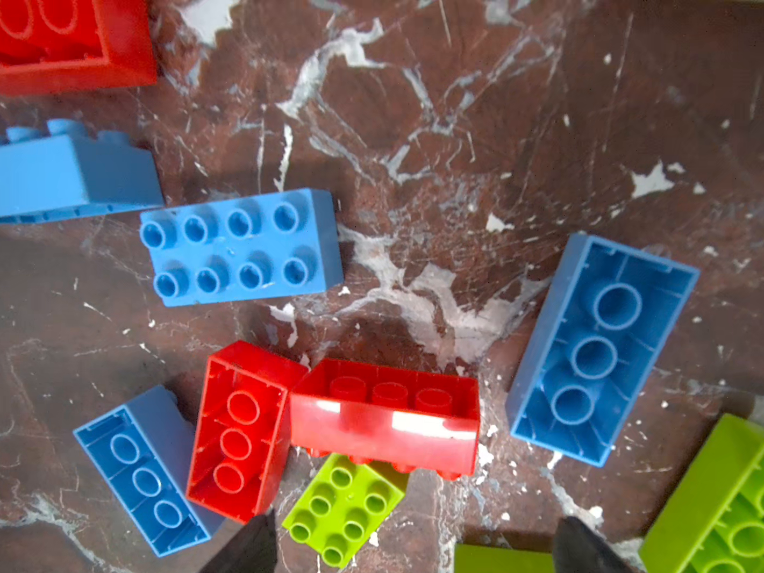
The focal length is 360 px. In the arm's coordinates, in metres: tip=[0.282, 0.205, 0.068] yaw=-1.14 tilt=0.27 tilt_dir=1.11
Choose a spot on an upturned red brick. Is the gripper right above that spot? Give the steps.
Upturned red brick: pixel (242, 430)
Spot straight below the gripper: (420, 462)
Gap right in the picture ~ -0.072 m
Gap up in the picture ~ 0.000 m
Picture right, in the arm's axes = (cos(yaw), sin(yaw)) = (cos(-1.14), sin(-1.14)) = (0.418, -0.909)
Picture up, in the arm's axes = (-sin(yaw), cos(yaw)) = (0.909, 0.418)
Move = gap right * picture right + gap up * picture up = -0.072 * (0.418, -0.909) + 0.000 * (0.909, 0.418) = (-0.030, 0.065) m
New position = tip + move = (0.282, 0.205) + (-0.030, 0.065) = (0.252, 0.270) m
Length of the move = sqrt((-0.030)**2 + 0.065**2) = 0.072 m
Lined up (within 0.02 m)? 0.072 >= 0.02, so no
